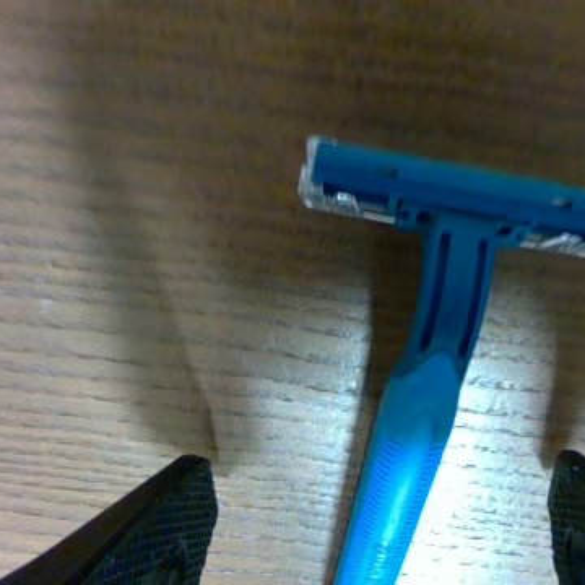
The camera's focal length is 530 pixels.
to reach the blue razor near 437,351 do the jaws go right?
yep

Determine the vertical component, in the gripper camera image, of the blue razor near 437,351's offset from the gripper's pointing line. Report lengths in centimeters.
Estimate: 3 centimeters up.

